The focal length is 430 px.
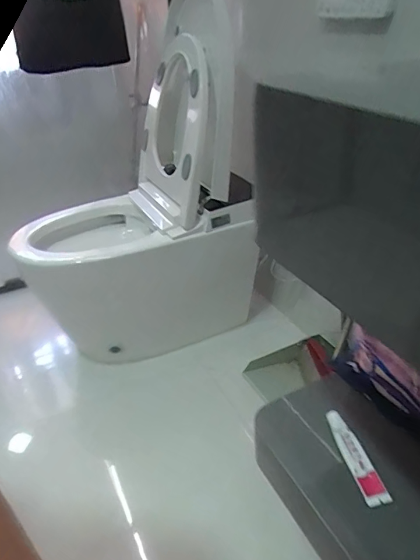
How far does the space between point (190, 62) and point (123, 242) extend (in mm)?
529

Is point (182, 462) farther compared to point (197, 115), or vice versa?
point (182, 462)

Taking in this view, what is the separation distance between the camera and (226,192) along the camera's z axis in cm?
106.6

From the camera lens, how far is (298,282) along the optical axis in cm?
129.6

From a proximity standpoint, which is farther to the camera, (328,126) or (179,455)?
(179,455)

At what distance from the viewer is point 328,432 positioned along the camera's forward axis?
21.88 inches

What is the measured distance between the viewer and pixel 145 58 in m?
1.732

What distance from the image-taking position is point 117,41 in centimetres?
139.5

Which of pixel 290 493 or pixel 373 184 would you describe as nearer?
pixel 373 184

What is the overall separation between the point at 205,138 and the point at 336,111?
0.825 meters

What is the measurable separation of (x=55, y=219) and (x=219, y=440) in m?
0.800

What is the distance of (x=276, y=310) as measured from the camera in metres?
1.430

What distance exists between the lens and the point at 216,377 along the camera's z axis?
1.208 meters

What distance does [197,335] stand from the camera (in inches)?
50.39

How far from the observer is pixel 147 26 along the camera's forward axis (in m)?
1.746

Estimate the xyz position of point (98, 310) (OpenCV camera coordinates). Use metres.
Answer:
(-0.320, 0.087, 1.234)

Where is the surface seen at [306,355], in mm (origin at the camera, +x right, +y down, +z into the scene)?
(272, 211, 1186)

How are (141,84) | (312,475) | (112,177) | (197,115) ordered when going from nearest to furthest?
(312,475) → (197,115) → (141,84) → (112,177)

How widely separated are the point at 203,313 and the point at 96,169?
1.167 metres

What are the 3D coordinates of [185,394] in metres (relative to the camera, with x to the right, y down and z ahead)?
(-0.070, 0.327, 1.219)

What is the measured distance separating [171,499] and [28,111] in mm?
1260

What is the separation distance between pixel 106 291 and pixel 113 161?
0.999 m

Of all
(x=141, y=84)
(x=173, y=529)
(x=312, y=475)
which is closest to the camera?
(x=312, y=475)
